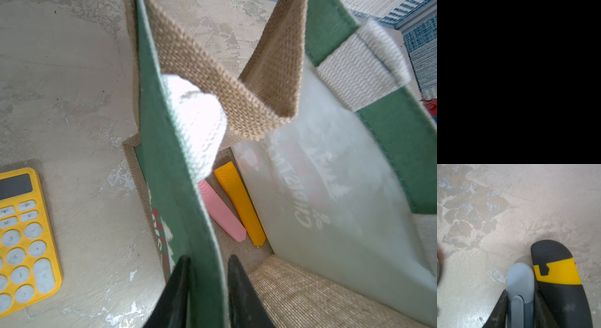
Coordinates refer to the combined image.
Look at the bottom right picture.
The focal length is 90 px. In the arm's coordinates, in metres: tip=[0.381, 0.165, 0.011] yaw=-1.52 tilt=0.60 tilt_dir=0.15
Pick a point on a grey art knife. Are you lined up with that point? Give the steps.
Grey art knife: at (520, 276)
Where the gripper would land if it went straight down: (520, 297)
Error right in the image: about 0.000 m
Error up in the image: about 0.021 m
Image right, in the arm's axes = (cos(yaw), sin(yaw)) = (cos(-1.52), sin(-1.52)) = (0.051, -0.999)
Image up, in the arm's axes = (-sin(yaw), cos(yaw)) = (0.999, 0.051)
Move = error right * image right + error up * image up = 0.000 * (0.051, -0.999) + 0.021 * (0.999, 0.051) = (0.021, 0.001) m
New position = tip + move = (0.381, 0.165) + (0.021, 0.001) = (0.402, 0.166) m
Length of the move = sqrt(0.021^2 + 0.001^2) = 0.021 m
Lined up (within 0.02 m)? 0.021 >= 0.02, so no
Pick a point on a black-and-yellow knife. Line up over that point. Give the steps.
Black-and-yellow knife: at (556, 271)
Where the gripper would land if it went straight down: (520, 297)
Error right in the image: about 0.033 m
Error up in the image: about 0.026 m
Image right, in the arm's axes = (cos(yaw), sin(yaw)) = (cos(-1.52), sin(-1.52)) = (0.051, -0.999)
Image up, in the arm's axes = (-sin(yaw), cos(yaw)) = (0.999, 0.051)
Move = error right * image right + error up * image up = 0.033 * (0.051, -0.999) + 0.026 * (0.999, 0.051) = (0.028, -0.032) m
New position = tip + move = (0.381, 0.165) + (0.028, -0.032) = (0.409, 0.133) m
Length of the move = sqrt(0.028^2 + (-0.032)^2) = 0.043 m
Lined up to begin with (within 0.02 m)? 0.043 >= 0.02, so no
